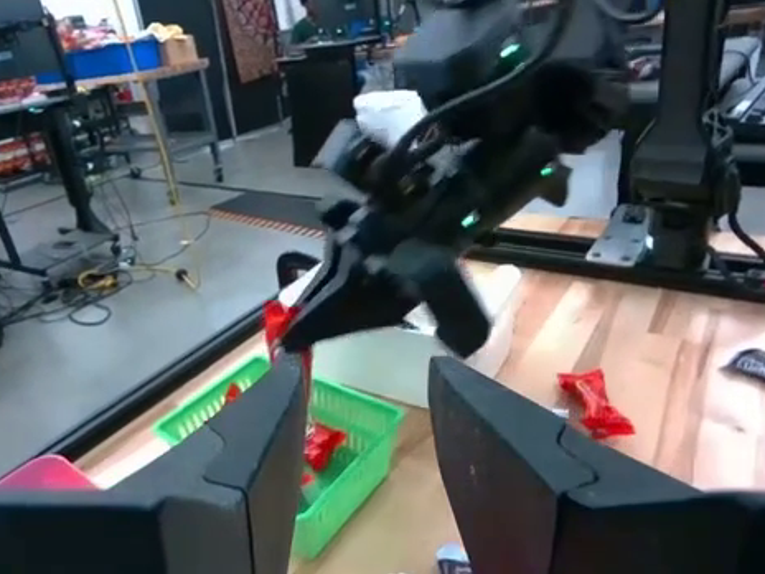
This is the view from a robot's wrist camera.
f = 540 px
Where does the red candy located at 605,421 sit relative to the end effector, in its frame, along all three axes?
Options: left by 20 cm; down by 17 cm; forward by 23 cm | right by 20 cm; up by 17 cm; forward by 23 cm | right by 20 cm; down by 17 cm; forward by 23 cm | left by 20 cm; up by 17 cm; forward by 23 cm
right by 20 cm; down by 17 cm; forward by 23 cm
